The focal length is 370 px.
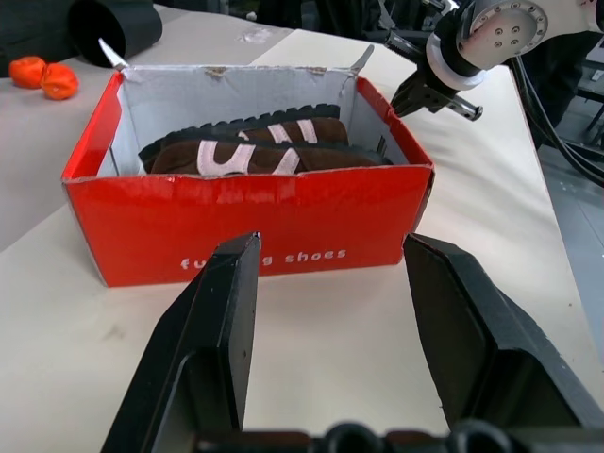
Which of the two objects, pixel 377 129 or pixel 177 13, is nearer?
pixel 377 129

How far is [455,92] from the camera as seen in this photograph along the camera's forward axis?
0.351 m

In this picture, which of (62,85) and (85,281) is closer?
(85,281)

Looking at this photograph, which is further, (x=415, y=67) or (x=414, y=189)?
(x=415, y=67)

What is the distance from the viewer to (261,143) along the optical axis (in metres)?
0.240

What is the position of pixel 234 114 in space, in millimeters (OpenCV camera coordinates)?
(-55, -91, 298)

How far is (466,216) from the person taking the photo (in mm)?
307

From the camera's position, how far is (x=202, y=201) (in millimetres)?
191

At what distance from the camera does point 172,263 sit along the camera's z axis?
0.217 m

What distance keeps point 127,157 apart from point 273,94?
4.73 inches

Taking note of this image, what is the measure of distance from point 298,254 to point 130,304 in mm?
101

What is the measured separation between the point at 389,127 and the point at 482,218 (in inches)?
4.51

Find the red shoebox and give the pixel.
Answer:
[246, 217]

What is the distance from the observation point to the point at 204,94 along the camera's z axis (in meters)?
0.288

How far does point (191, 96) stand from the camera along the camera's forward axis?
0.942ft

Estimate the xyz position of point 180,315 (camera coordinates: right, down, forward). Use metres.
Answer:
(-0.022, 0.016, 0.066)

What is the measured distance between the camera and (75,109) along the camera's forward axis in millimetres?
389

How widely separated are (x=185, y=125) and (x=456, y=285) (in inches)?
10.76
